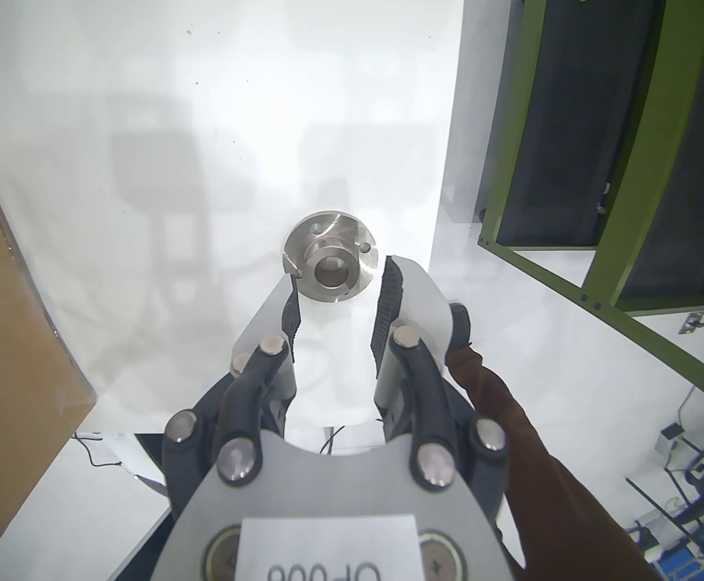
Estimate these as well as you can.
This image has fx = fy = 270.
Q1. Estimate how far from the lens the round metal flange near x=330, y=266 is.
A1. 14.3 cm

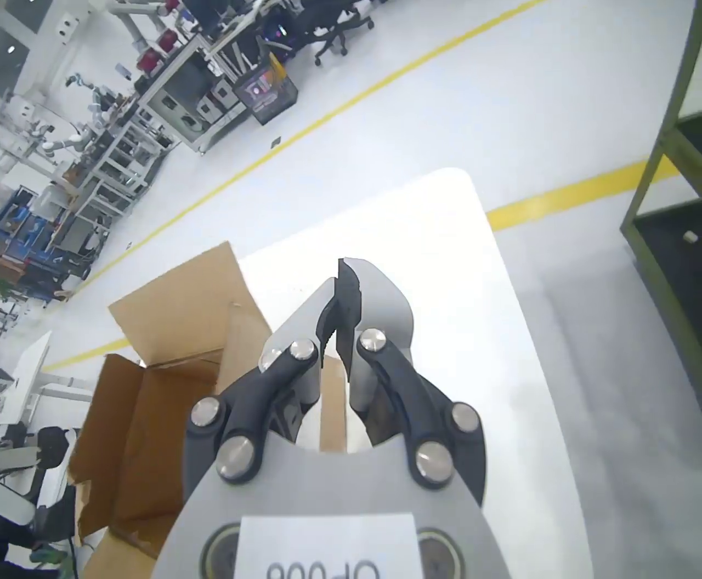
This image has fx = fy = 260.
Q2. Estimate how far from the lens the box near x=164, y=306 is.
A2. 37.4 cm

